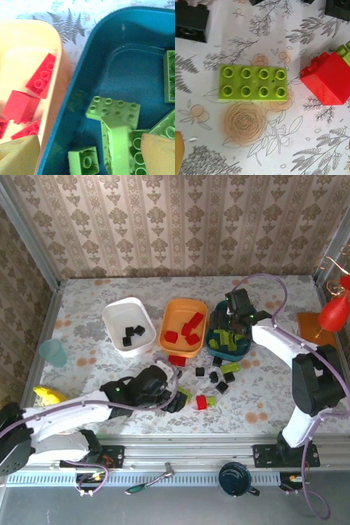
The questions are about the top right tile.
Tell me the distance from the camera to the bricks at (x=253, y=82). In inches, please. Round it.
7in

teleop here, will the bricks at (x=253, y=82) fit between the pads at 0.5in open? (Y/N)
N

